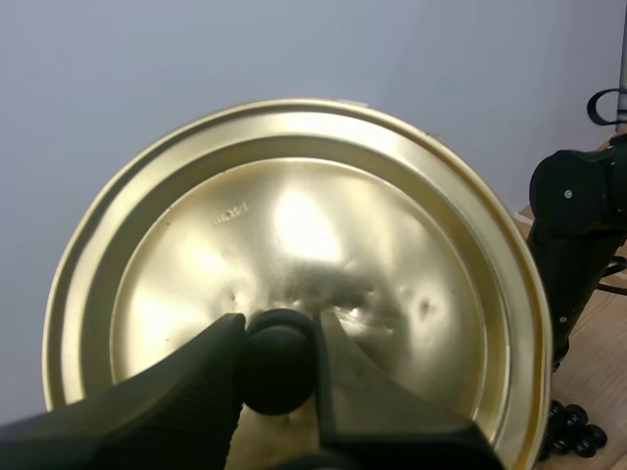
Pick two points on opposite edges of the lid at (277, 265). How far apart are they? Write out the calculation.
Physical span ≈ 16.4 cm
Endpoints: (72, 239), (544, 300)
Span in the image = sqrt((544 - 72)^2 + (300 - 239)^2) = 476 px
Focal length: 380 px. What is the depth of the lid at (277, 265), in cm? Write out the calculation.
Depth = focal length * physical span / span in the image = 380 * 16.4 / 476 = 13.1 cm
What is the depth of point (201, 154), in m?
0.137
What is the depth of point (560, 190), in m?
0.268
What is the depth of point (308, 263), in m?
0.140
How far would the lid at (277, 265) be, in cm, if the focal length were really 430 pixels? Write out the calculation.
Depth = focal length * physical span / span in the image = 430 * 16.4 / 476 = 14.8 cm
